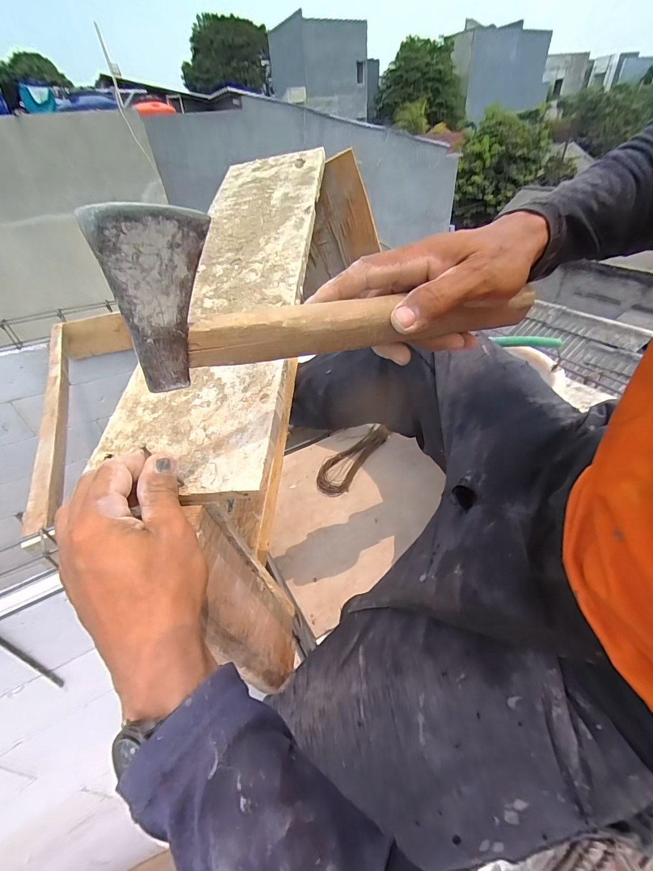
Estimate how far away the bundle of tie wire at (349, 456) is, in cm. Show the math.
Endpoints: (375, 425), (322, 494)
Real span ≈ 18.2 cm
Span in pixels = √((375 - 322)² + (494 - 425)²) = 87 px
Focal length ≈ 360 px
Distance = focal length · real span / span in pixels = 360 · 18.2 / 87 = 75.3 cm
